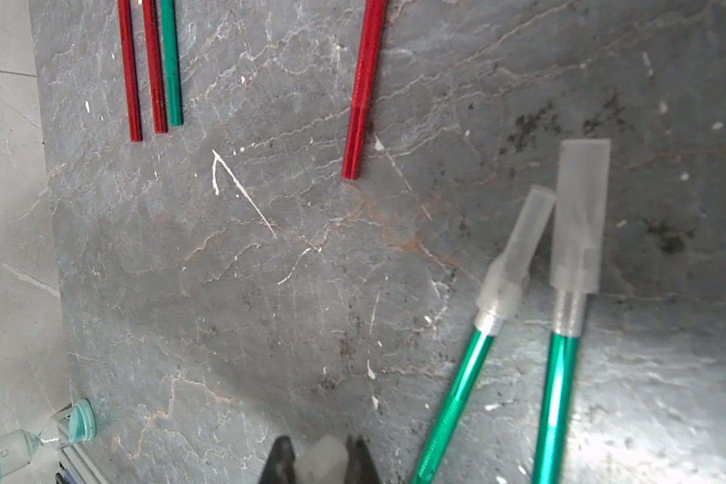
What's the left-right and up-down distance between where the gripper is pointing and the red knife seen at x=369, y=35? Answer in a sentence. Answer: Adjust 1.7 cm right and 8.2 cm up.
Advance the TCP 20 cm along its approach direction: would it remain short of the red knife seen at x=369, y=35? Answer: no
